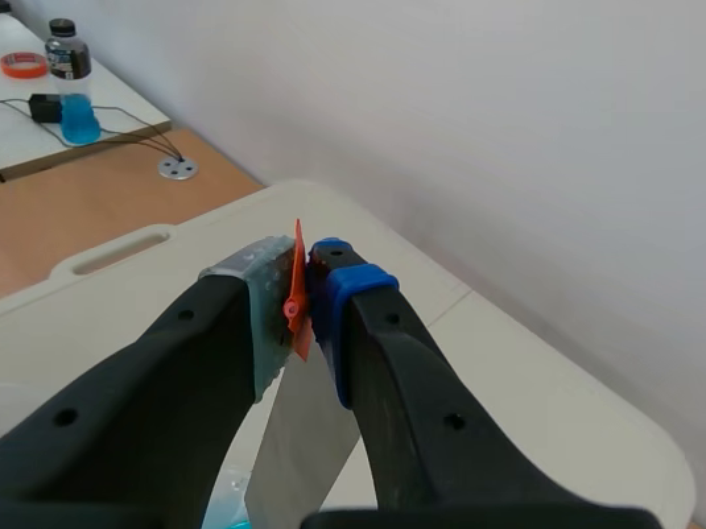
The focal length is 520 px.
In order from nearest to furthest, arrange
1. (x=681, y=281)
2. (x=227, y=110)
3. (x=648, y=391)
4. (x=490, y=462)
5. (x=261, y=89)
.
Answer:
(x=490, y=462)
(x=681, y=281)
(x=648, y=391)
(x=261, y=89)
(x=227, y=110)

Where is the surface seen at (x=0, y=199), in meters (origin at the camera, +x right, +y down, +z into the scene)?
(-0.585, -0.107, 0.846)

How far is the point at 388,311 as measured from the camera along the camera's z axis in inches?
3.69

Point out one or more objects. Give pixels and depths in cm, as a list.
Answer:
- small orange handle (294, 306): 12.1 cm

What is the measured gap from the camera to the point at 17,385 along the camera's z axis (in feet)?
1.355

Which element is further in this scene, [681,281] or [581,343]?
[581,343]

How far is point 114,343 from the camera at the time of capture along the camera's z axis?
456 millimetres

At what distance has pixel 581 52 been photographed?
1.740 feet

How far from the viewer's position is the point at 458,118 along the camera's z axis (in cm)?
66.2

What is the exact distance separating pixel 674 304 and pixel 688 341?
0.048 meters

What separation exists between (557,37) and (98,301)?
21.17 inches

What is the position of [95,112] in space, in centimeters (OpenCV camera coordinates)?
(-52.8, -31.2, 104.3)

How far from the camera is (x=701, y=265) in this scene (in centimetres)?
54.8

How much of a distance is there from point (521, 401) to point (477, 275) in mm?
291

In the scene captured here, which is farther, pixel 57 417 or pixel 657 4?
pixel 657 4

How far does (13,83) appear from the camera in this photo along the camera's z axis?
106.5 centimetres

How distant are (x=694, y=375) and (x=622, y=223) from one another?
0.666 ft

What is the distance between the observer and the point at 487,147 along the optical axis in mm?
654
